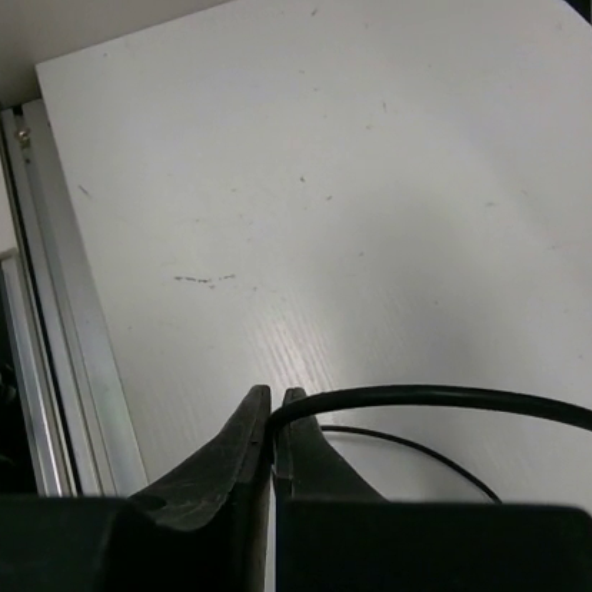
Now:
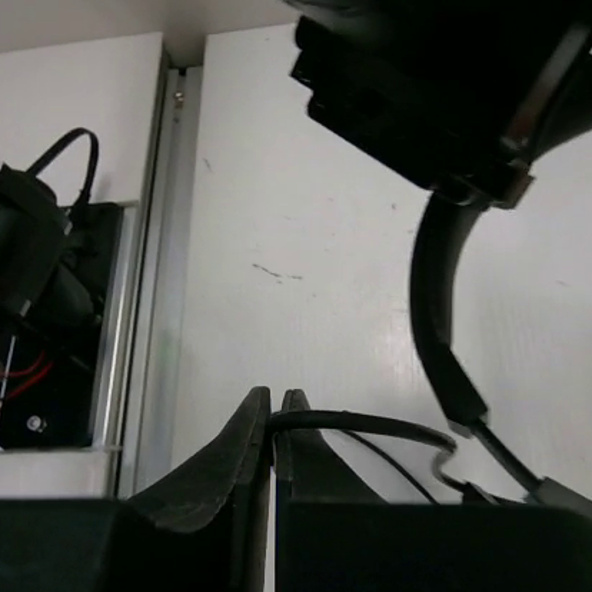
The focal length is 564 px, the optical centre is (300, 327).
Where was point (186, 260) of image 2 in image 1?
[95, 297]
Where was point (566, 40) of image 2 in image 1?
moved
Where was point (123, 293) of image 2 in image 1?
[30, 355]
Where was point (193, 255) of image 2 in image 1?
[101, 289]
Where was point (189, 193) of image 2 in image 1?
[72, 227]
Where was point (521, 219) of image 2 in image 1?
[430, 160]
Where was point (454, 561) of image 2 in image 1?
on the gripper
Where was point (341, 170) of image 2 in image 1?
[234, 161]
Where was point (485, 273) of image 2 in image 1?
[418, 218]
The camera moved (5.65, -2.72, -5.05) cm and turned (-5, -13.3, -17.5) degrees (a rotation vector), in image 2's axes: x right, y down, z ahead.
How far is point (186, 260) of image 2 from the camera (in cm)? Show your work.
Match in image 1: (95, 297)
Lens distortion: small
With the camera's turn undone = (95, 297) rotated by (5, 13.3, 17.5) degrees = (255, 212)
Shift in x = 255 − 186 = 69 px
Pixels from centre = 255 − 300 = -45 px
Depth = (focal length × move right − pixels from centre × move ahead) / shift = (564 × 5.65 − (-45) × (-5.05)) / 69 = (3186.6 − 227.25) / 69 = 2959.35 / 69 = 42.9 cm
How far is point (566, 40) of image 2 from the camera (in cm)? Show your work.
Match in image 1: it moved, so can't triangulate
Depth by eye ≈ 11.8 cm
